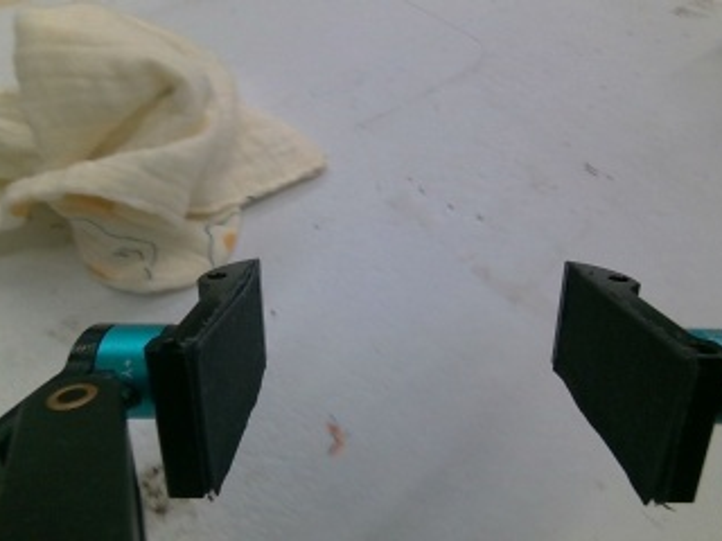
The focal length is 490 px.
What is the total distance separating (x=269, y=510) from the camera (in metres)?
0.148

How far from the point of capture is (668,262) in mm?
217

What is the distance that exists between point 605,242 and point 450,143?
3.63 inches

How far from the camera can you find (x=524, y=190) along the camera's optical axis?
240 mm

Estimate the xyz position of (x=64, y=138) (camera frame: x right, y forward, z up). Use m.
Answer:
(-0.105, 0.173, 0.047)

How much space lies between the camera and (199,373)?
0.072 m

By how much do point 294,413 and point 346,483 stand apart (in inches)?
1.13

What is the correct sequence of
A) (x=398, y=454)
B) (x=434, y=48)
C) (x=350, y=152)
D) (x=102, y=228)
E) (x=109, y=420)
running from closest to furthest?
(x=109, y=420), (x=398, y=454), (x=102, y=228), (x=350, y=152), (x=434, y=48)

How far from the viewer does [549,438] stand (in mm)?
166

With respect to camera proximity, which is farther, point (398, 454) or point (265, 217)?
point (265, 217)

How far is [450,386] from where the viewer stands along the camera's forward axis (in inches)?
6.92

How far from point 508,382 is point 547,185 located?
11.3 centimetres

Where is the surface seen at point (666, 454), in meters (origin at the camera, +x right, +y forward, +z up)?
(0.045, 0.071, -0.027)

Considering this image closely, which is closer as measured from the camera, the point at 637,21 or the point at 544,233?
the point at 544,233

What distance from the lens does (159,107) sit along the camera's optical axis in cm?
17.7

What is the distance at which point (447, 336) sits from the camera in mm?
188

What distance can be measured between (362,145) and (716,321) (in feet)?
0.585

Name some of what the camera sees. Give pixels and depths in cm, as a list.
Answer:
- cloth (77, 145): 17.4 cm
